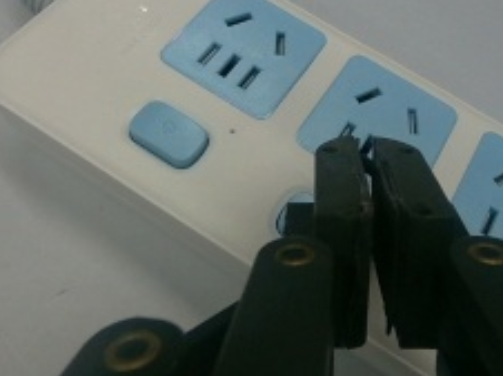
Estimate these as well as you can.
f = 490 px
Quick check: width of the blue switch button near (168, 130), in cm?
1.2 cm
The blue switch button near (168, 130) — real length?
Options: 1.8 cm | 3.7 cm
1.8 cm
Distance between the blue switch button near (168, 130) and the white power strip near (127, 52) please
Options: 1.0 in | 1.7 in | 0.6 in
1.0 in
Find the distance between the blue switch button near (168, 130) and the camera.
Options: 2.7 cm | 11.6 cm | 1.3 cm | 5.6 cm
11.6 cm
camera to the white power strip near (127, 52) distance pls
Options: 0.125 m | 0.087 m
0.125 m
